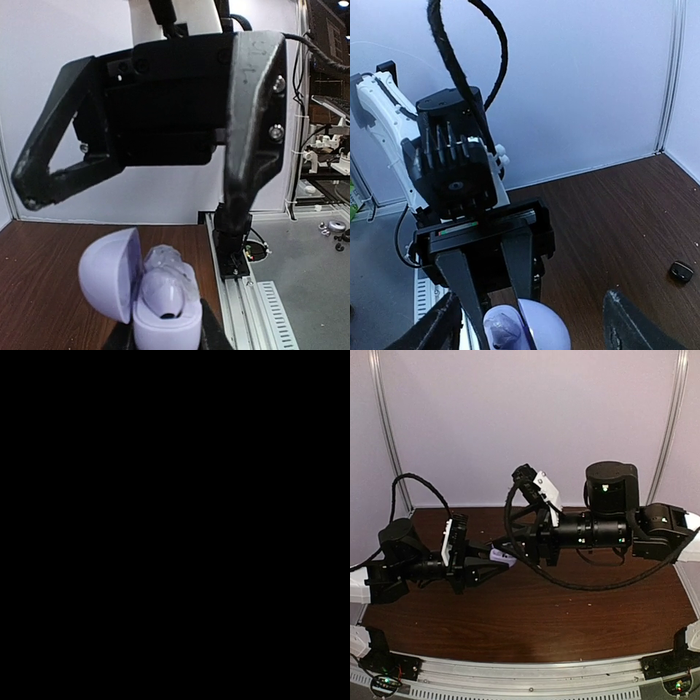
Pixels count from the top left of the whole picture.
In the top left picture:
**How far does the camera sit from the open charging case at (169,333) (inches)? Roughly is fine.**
Around 2 in.

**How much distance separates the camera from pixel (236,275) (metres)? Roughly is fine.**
The depth is 0.51 m.

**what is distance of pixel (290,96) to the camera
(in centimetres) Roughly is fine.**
That's 67 cm.

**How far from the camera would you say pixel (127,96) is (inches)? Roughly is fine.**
The camera is 5 in from pixel (127,96).

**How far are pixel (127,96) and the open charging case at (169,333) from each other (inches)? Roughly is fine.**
The distance is about 4 in.

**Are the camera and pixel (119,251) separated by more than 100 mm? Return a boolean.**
false

